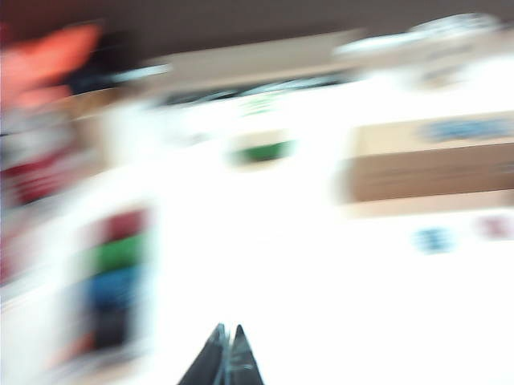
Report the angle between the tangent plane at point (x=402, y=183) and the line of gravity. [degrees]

2

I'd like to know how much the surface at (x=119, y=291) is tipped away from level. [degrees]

26

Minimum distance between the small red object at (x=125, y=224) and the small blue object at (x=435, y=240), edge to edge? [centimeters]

29

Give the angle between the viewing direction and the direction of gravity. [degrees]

48

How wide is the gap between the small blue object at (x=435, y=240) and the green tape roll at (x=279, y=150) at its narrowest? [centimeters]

20

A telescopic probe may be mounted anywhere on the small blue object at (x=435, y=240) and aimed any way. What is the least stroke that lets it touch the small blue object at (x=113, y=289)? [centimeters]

28

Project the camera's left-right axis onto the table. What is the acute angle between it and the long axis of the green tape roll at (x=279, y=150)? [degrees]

5

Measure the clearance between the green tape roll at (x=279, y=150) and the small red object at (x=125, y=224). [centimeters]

16

